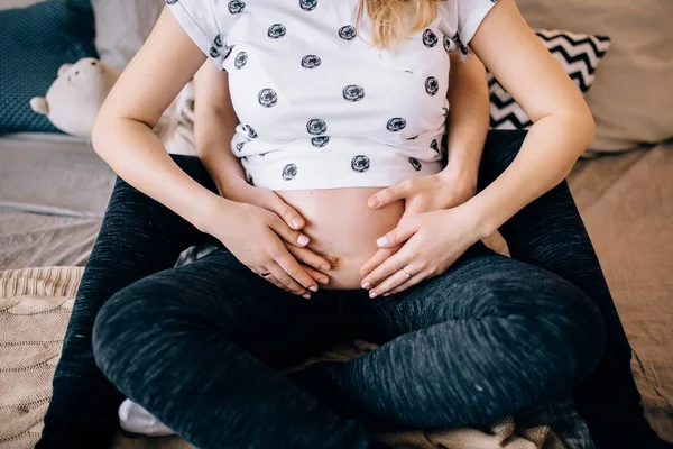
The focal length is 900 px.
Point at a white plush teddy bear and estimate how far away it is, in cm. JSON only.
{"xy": [90, 98], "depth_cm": 155.9}
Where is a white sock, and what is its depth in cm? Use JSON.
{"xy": [140, 421], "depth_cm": 103.8}
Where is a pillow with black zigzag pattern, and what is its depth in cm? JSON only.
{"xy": [569, 60], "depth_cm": 155.6}
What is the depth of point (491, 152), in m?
1.25
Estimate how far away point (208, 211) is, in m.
1.12
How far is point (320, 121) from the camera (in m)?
1.15
